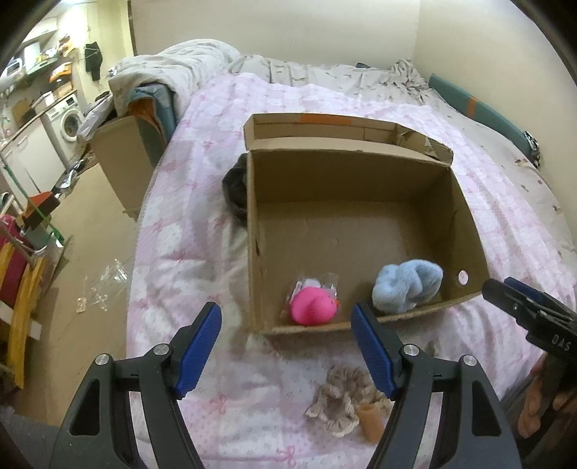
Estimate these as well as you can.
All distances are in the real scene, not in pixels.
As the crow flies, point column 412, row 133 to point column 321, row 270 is 305 mm.
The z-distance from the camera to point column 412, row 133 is 323 mm.
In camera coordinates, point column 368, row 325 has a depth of 90 mm.
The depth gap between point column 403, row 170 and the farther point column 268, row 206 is 56 mm.
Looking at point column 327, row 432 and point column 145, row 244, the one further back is point column 145, row 244.
